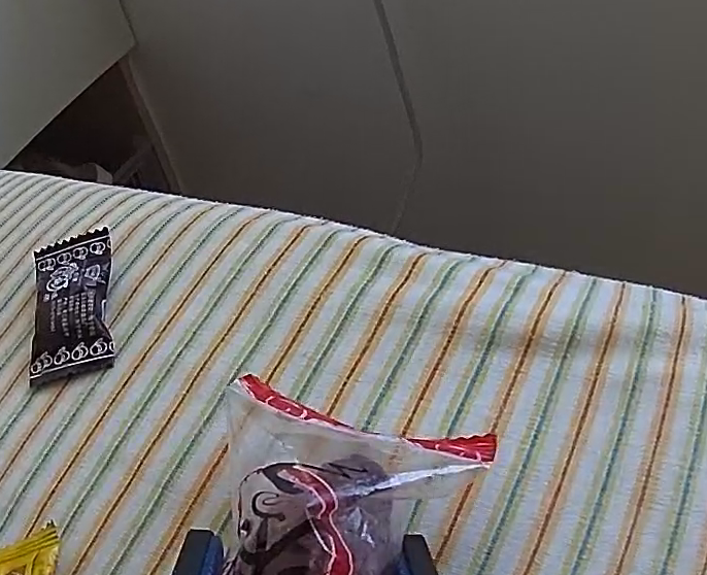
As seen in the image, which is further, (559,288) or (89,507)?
(559,288)

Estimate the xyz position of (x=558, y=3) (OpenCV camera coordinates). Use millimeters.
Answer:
(153, -216, 425)

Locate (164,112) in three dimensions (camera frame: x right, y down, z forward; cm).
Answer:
(-21.6, -21.1, 70.6)

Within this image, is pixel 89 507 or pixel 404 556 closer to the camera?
pixel 404 556

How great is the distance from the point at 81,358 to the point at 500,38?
16.35 inches

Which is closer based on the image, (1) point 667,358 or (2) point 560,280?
(1) point 667,358

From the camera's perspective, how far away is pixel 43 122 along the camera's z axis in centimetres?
56.1

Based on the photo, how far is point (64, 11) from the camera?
1.782ft

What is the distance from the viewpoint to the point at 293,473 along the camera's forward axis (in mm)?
105

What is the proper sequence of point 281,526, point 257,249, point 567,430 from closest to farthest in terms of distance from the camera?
point 281,526, point 567,430, point 257,249

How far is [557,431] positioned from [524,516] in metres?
0.02

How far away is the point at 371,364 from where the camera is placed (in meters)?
0.16

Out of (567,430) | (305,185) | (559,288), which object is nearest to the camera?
(567,430)

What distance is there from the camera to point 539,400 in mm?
148

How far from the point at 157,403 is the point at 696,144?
1.520 ft

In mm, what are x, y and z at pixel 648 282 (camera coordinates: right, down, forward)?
(282, -13, 563)

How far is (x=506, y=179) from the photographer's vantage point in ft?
1.84

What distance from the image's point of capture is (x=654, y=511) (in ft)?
0.41

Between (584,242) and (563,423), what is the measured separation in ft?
1.52

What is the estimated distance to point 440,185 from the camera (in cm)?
60.3

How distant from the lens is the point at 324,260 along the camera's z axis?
0.616 feet

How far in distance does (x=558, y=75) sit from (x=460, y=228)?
204mm

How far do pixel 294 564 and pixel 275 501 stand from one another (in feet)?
0.04
